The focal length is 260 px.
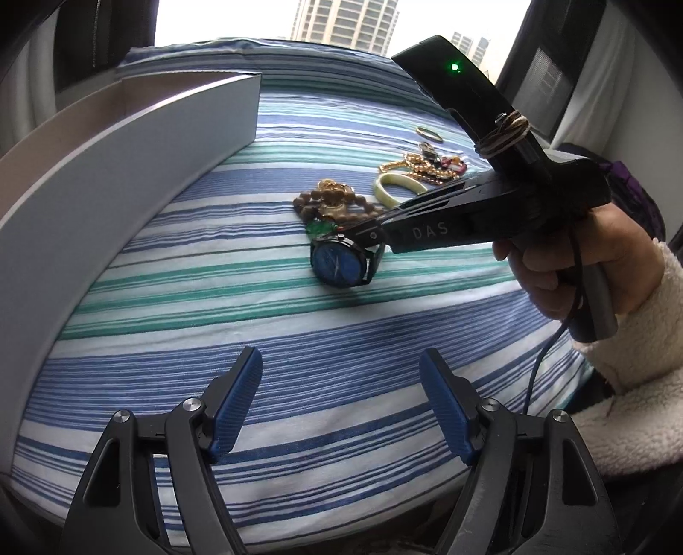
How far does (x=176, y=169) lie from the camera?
194 millimetres

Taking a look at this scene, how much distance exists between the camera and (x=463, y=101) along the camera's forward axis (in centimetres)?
8.7

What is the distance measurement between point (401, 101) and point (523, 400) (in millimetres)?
755

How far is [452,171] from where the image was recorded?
1.243 ft

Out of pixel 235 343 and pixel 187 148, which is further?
pixel 187 148

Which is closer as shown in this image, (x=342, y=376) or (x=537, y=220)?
(x=537, y=220)

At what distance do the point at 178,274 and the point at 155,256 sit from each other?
31mm

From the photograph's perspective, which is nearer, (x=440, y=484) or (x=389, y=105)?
(x=440, y=484)

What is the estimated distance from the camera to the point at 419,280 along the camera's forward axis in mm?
217

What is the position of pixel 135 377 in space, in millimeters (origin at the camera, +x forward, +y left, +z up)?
(117, 125, -58)

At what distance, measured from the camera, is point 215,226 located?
202mm

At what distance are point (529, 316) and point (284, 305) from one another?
24.6 centimetres

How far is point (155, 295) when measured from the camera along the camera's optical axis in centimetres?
15.3

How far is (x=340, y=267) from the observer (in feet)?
0.59

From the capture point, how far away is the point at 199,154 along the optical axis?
215 mm

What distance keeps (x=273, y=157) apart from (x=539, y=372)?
1.223ft

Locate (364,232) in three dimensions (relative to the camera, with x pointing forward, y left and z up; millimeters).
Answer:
(169, -16, 33)

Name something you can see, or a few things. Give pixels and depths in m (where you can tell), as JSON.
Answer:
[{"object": "gold ring", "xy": [429, 133]}, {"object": "long grey open box", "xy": [107, 171]}, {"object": "striped bedspread", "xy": [256, 299], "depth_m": 0.172}]
